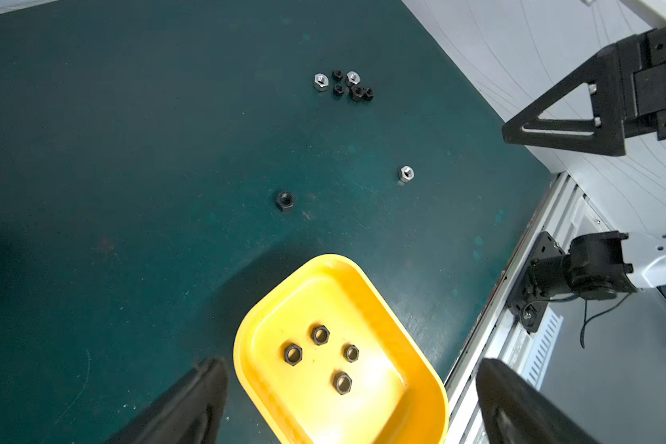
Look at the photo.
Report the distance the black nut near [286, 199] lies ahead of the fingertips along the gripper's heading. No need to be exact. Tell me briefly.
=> 0.29 m in the pointing direction.
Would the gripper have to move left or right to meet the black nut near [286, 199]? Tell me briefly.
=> That's left.
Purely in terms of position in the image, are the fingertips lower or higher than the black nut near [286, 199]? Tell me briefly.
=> The fingertips are lower in the image.
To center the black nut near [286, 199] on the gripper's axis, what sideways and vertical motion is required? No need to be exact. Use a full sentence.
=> Move the gripper 0.09 m to the left and 0.05 m down.
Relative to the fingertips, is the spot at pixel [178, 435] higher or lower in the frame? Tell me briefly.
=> In the frame, the spot at pixel [178, 435] appears lower than the fingertips.
